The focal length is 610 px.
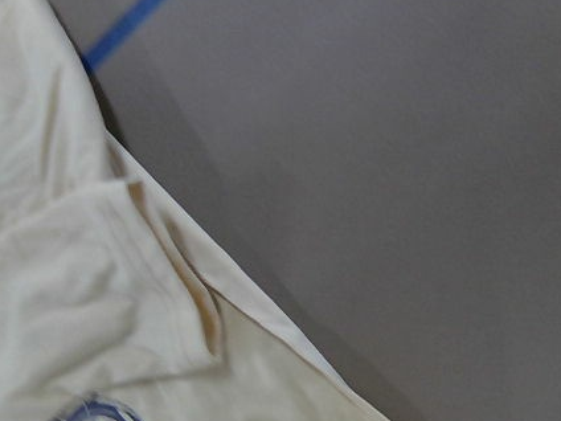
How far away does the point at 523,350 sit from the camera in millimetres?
268

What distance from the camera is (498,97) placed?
0.271m

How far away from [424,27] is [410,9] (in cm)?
1.0

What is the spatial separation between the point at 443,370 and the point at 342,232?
3.09 inches

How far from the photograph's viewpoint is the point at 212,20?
0.302 meters

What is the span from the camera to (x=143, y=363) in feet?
0.984

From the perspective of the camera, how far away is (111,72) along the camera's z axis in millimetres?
314

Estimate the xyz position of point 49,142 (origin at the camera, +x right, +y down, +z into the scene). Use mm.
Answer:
(-114, -33, 306)

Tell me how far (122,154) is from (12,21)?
8.5cm

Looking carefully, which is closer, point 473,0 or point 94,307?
point 473,0

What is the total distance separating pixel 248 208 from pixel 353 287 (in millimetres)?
64

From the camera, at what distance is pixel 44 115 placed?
1.005 ft

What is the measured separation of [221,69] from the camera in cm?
30.1

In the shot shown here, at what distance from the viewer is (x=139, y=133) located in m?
0.310

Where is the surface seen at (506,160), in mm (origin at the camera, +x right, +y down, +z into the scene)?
(100, -22, 270)

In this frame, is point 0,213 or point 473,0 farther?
point 0,213

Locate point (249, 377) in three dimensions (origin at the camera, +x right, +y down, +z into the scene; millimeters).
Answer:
(-15, 80, 289)

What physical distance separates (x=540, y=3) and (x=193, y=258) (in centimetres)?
19.4

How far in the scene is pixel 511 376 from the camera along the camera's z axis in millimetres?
269

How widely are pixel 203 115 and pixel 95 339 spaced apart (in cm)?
12.2
